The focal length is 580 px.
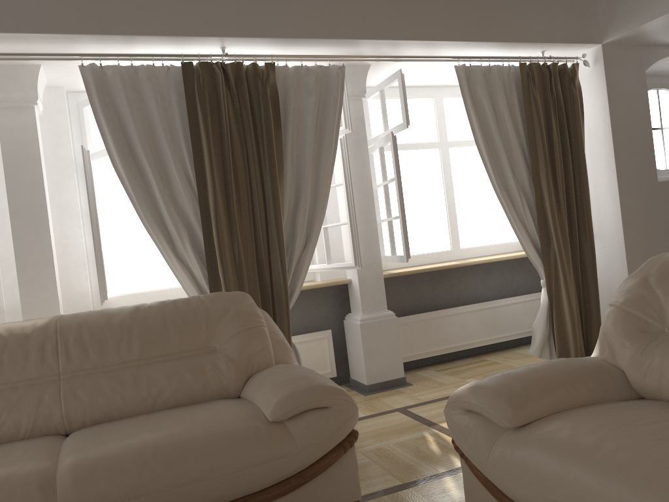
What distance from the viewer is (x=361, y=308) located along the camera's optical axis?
13.5ft

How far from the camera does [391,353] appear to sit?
412cm

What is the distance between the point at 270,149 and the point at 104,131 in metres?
0.93

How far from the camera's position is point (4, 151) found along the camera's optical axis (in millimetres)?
3333

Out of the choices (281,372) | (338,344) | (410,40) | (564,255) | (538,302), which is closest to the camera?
(281,372)

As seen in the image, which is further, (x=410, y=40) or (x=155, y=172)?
(x=410, y=40)

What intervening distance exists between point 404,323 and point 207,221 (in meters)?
1.88

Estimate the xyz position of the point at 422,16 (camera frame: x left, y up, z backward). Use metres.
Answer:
(-0.57, 1.51, -3.74)

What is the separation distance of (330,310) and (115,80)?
7.17 ft

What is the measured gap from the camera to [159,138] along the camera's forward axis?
3313 millimetres

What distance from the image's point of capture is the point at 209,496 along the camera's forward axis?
1.97 metres

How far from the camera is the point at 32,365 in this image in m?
2.35

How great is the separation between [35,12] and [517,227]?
10.7 ft

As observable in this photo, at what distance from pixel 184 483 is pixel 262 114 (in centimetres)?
218

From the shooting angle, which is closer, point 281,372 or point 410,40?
point 281,372

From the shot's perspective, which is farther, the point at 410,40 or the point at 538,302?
the point at 538,302

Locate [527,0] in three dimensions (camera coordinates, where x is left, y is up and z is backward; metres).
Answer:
(-1.35, 1.75, -4.06)

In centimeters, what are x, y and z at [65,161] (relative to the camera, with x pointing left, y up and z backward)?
(176, 58, -378)

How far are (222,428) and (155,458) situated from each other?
245 mm

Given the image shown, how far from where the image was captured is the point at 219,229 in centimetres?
326

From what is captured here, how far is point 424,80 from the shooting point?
4.72m

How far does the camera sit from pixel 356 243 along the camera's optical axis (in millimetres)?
3907

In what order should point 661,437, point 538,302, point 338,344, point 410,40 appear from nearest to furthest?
point 661,437, point 410,40, point 338,344, point 538,302
